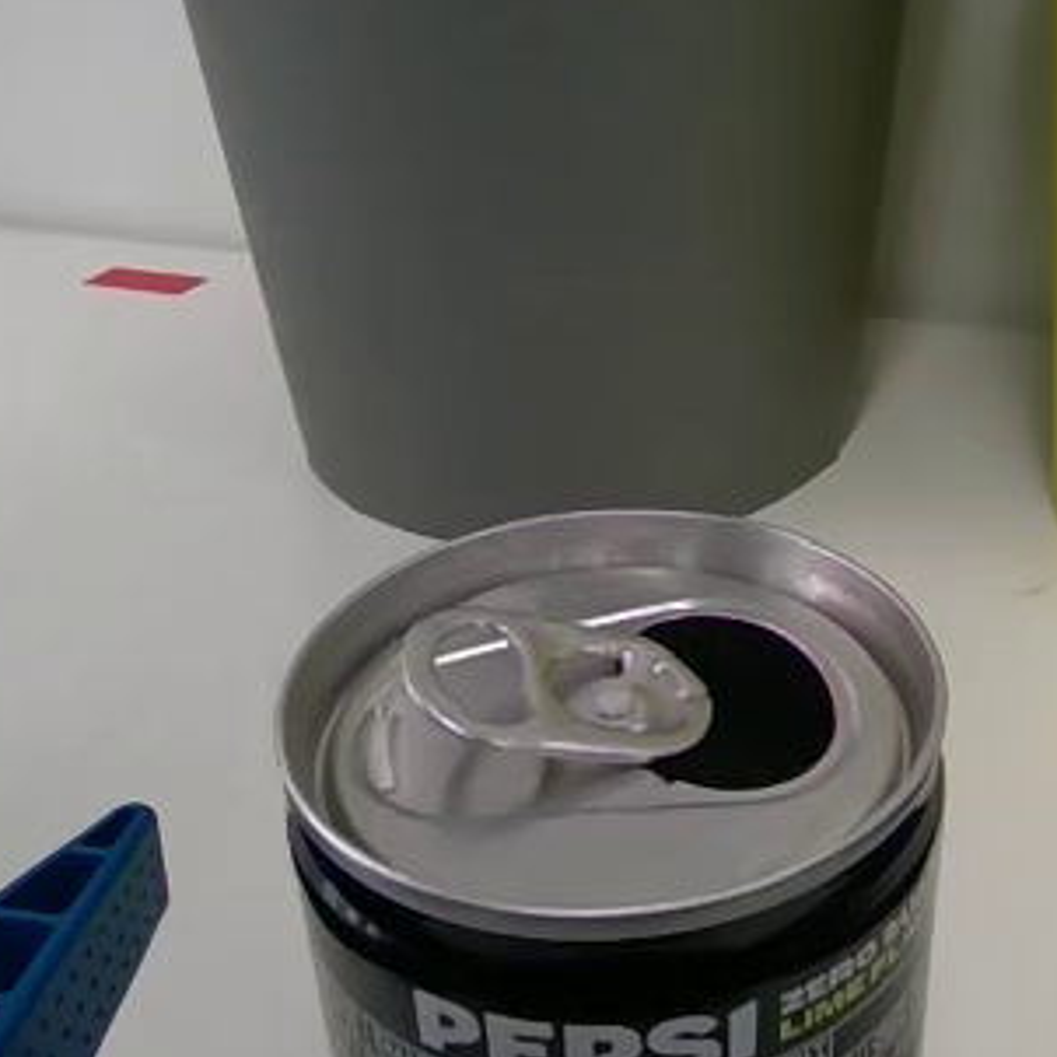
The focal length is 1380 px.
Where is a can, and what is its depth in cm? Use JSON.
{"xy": [621, 932], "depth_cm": 8.6}
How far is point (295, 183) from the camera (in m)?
0.305
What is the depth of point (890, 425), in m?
0.388
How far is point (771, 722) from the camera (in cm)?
10.7
